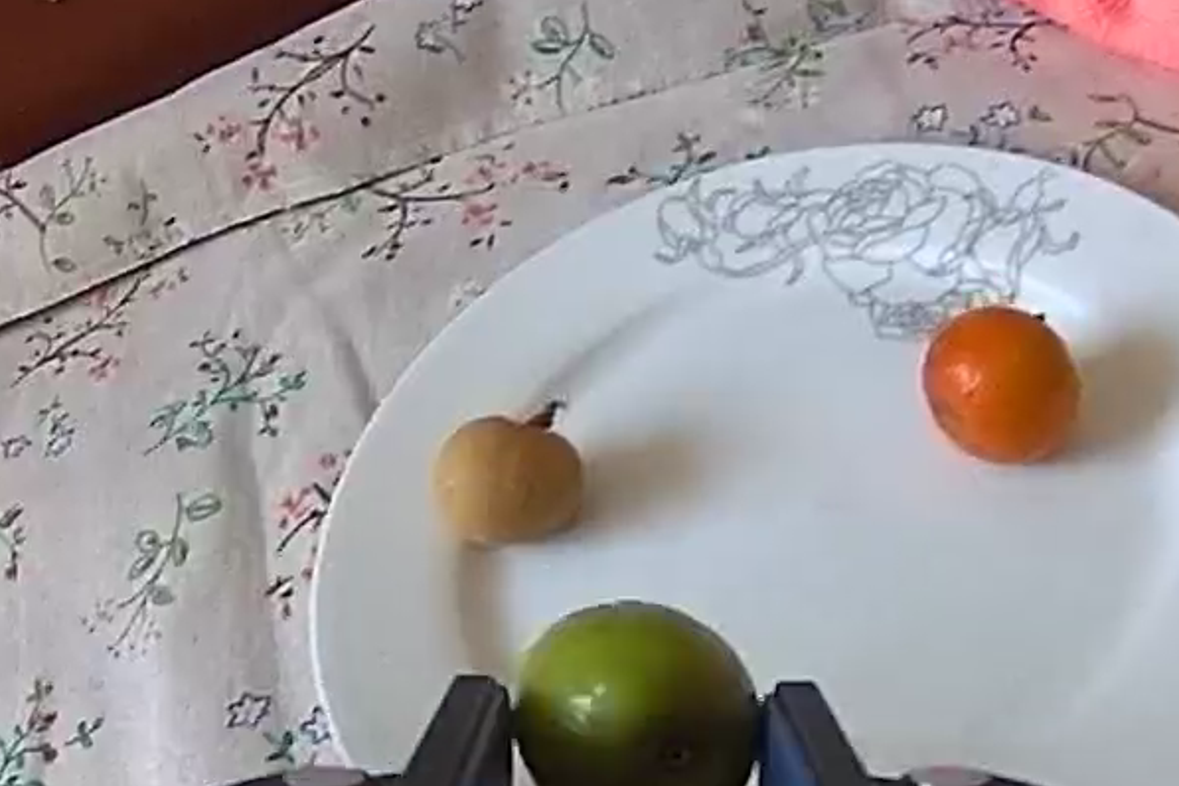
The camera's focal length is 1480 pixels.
Should I advise someone starting from the small mandarin @ <1000, 384> to search to the right in the image for the brown longan @ <508, 480>? -> no
If you swept your eyes down from the top edge of the picture, which of the green fruit @ <636, 719> or the small mandarin @ <1000, 384> would you come to first? -> the small mandarin
Going sideways from the left border of the picture to the small mandarin @ <1000, 384>, would the path cross the brown longan @ <508, 480>'s horizontal position? -> yes
If the photo were rotated 90 degrees clockwise, which would be further right: the green fruit @ <636, 719> or the small mandarin @ <1000, 384>? -> the small mandarin
